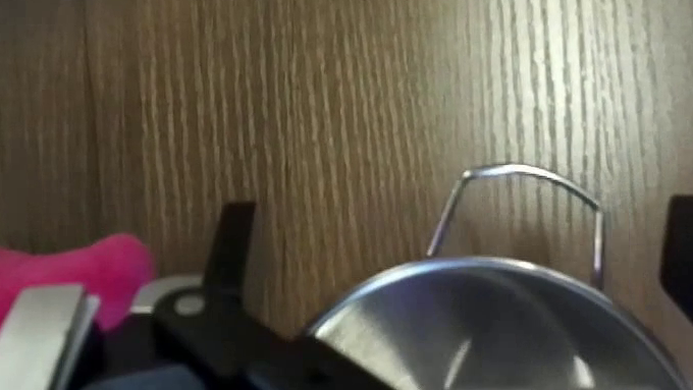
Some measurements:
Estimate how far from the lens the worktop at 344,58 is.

225mm.

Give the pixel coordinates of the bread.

I don't see the bread anywhere in the frame.

